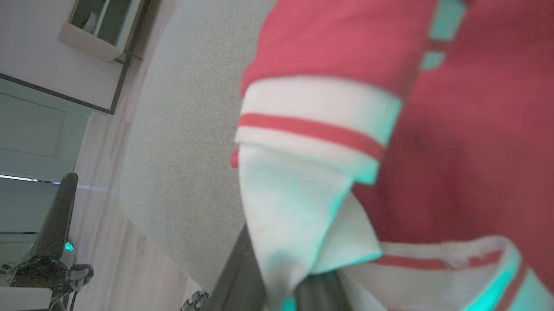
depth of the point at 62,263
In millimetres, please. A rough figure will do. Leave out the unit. 198
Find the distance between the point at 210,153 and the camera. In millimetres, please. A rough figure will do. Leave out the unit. 256
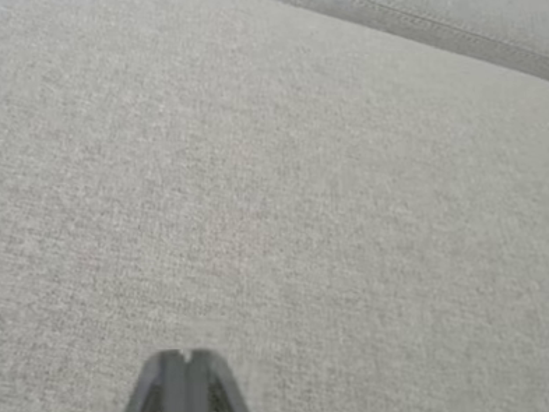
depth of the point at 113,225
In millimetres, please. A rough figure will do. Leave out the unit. 221
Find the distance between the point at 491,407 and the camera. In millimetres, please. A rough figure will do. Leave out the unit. 216
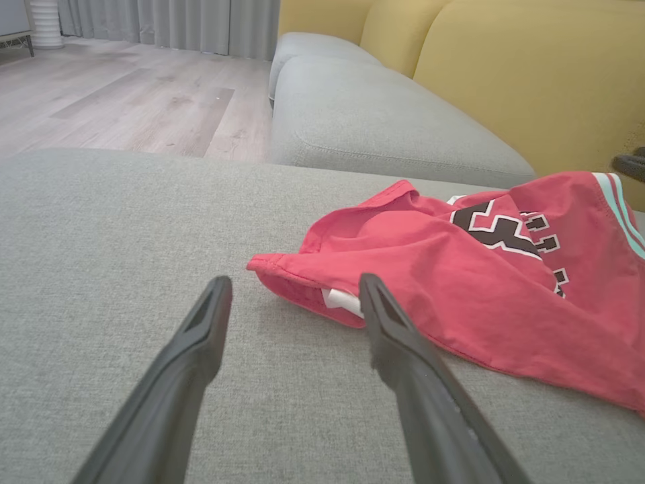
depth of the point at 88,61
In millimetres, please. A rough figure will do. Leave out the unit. 2286
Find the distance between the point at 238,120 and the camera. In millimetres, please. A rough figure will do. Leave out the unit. 1724
